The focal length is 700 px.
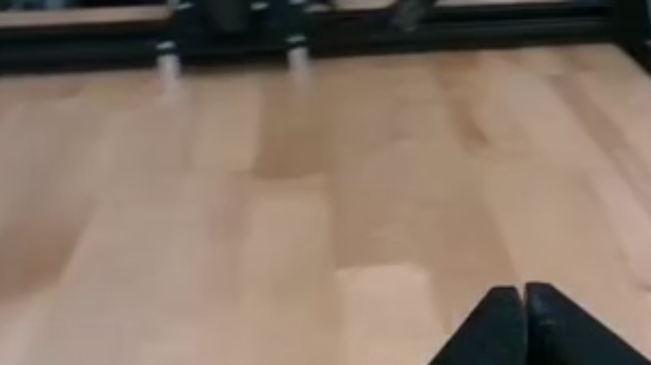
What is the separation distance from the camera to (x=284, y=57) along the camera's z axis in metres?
0.635

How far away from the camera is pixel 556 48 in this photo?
629mm

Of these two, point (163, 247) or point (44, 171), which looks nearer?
point (163, 247)

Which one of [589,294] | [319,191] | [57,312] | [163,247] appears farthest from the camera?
[319,191]

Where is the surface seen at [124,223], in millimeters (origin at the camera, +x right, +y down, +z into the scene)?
(-113, 24, 432)

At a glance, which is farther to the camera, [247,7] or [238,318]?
[247,7]

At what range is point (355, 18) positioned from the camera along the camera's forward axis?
2.132ft

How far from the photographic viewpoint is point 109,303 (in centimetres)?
37.1

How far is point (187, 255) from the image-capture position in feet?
1.308

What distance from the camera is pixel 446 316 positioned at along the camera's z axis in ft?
1.099

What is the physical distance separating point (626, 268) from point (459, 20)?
36.5cm

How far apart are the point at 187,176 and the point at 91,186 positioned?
5.7 cm

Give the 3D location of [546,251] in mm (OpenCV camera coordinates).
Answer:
(121, 38, 370)

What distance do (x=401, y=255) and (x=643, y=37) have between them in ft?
1.268

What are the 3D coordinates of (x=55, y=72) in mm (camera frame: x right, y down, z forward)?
(-222, -92, 643)

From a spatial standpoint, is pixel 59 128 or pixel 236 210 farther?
pixel 59 128

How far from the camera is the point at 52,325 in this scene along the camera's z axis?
360mm

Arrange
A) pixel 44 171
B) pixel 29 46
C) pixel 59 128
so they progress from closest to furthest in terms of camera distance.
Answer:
pixel 44 171, pixel 59 128, pixel 29 46

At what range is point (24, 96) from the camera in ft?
1.973

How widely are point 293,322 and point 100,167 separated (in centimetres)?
21.3

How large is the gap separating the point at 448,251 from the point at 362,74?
0.838ft

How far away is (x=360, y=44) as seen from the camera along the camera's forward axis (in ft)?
2.080

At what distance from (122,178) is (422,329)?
9.40 inches
